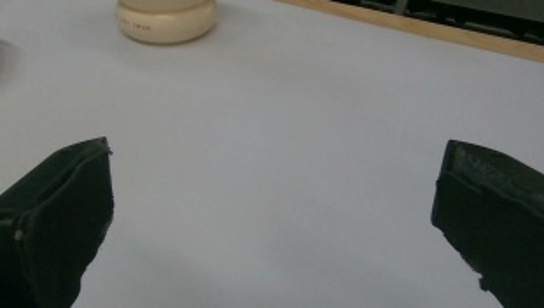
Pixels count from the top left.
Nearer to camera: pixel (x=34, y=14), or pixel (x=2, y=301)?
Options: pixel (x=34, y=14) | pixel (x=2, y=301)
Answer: pixel (x=2, y=301)
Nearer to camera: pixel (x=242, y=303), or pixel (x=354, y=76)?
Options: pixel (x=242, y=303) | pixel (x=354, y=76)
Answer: pixel (x=242, y=303)
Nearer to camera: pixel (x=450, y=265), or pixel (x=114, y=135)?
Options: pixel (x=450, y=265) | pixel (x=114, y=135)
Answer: pixel (x=450, y=265)
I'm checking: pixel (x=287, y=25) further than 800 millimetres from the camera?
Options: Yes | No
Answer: No
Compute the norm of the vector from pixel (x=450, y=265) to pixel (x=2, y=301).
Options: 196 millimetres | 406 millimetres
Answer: 196 millimetres
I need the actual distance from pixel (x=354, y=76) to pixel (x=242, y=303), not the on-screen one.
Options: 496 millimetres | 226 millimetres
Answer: 226 millimetres
